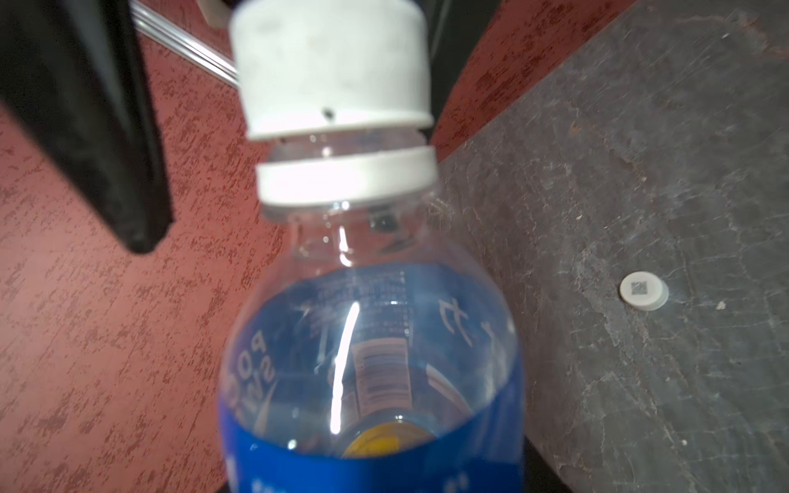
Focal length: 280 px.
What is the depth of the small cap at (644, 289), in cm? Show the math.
Actual size ~ 3.1 cm
Opposite edges: (634, 308), (653, 274)
Size in the image = sqrt((653 - 634)**2 + (308 - 274)**2) = 39 px
Depth = focal length * actual size / size in the image = 280 * 3.1 / 39 = 22.3 cm
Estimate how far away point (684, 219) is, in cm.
24.1
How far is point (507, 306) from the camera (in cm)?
35.4
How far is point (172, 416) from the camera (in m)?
0.428
